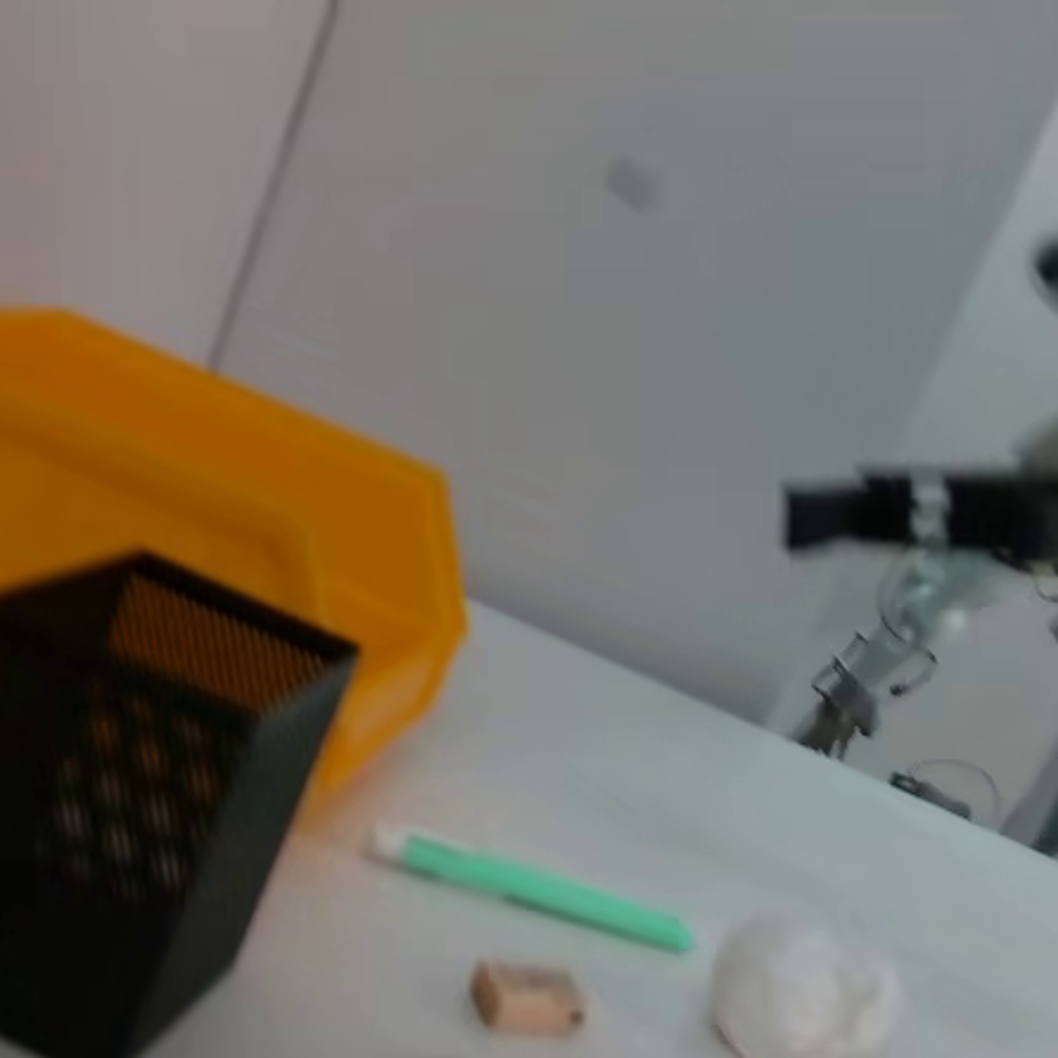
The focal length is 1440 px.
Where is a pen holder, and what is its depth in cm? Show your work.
Location: (110, 833)
Edges: (8, 1038), (196, 574)
Apparent size = sqrt((196 - 8)**2 + (1038 - 574)**2) = 501 px
Real size ~ 13.0 cm
Distance = focal length * real size / apparent size = 1440 * 13.0 / 501 = 37.4 cm
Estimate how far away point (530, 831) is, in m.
0.590
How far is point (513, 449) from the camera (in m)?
0.889
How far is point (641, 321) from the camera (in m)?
0.857
